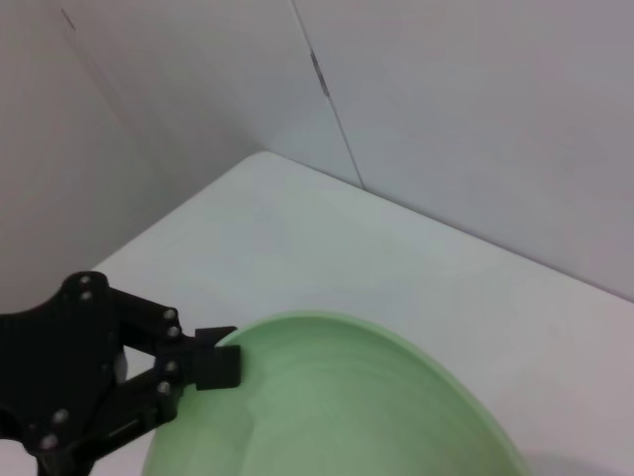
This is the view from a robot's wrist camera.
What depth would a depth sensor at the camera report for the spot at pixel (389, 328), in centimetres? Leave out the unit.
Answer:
50.3
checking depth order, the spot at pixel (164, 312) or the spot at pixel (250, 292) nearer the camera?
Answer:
spot at pixel (164, 312)
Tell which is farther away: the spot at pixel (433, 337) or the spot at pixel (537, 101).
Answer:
spot at pixel (433, 337)
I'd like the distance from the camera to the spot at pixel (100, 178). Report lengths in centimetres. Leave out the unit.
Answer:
142.0
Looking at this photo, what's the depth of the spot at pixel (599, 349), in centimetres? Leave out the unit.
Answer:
42.4
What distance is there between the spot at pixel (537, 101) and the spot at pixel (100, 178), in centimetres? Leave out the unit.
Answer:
121.6
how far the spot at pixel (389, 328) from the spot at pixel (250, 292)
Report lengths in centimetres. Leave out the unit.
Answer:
16.0
